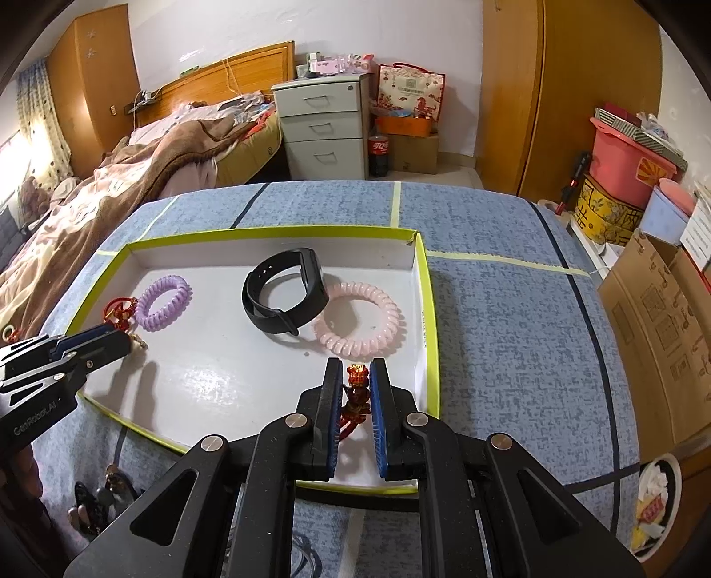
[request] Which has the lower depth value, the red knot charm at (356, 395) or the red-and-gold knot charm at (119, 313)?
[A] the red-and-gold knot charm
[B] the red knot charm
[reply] [B]
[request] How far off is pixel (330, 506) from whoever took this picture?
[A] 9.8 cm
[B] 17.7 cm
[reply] [A]
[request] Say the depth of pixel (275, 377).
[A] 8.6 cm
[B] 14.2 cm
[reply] [B]
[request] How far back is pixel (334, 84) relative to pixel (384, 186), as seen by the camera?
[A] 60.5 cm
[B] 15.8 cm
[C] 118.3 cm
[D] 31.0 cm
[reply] [A]
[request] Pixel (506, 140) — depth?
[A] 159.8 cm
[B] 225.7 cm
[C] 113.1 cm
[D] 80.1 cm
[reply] [D]
